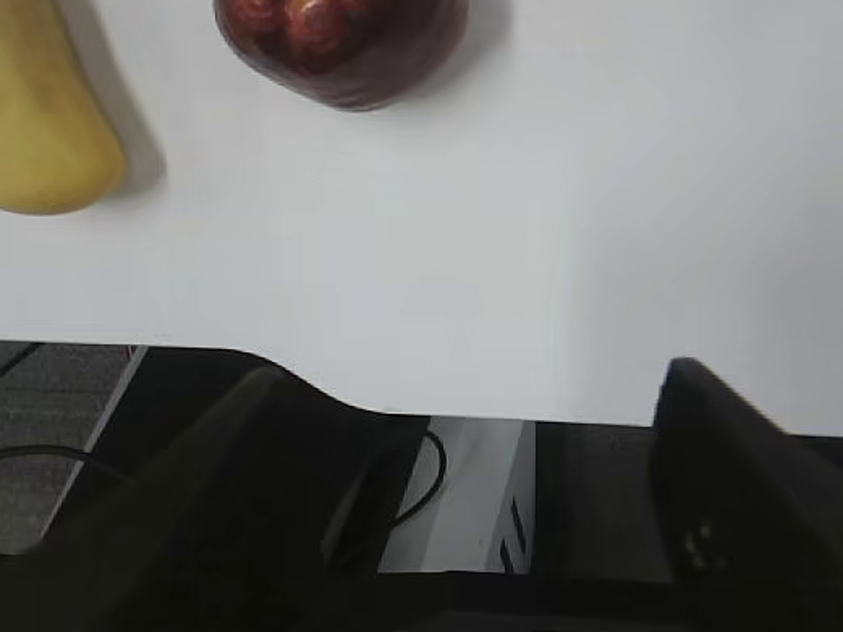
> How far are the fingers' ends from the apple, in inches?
About 5 inches
